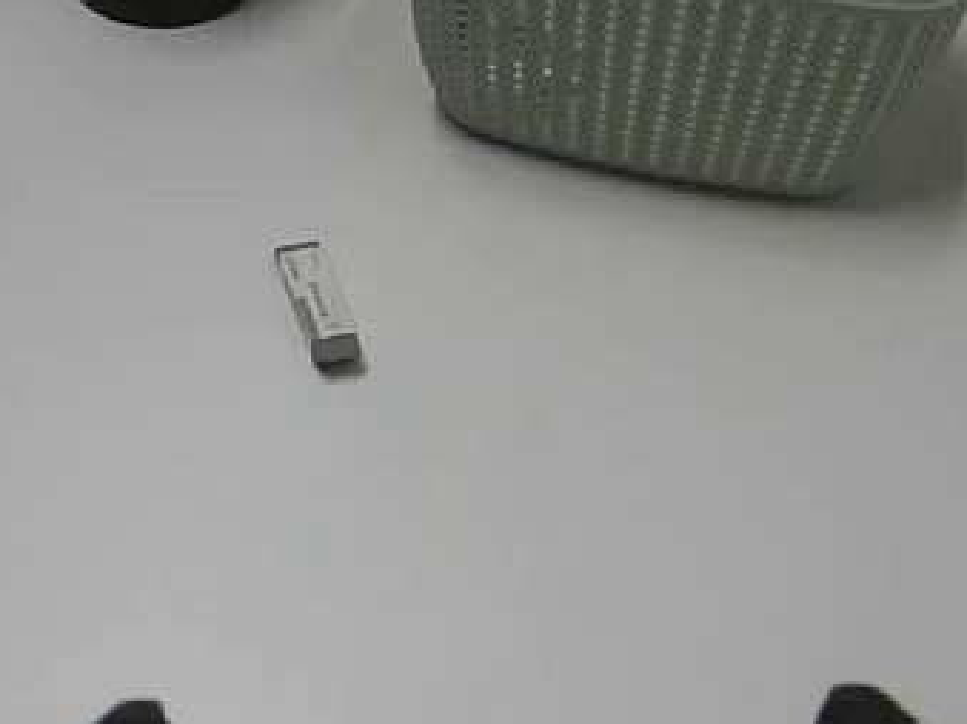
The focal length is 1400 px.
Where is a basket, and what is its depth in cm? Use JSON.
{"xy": [694, 32], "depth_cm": 47.3}
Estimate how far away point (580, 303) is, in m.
0.49
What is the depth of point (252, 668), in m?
0.39
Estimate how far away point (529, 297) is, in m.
0.49
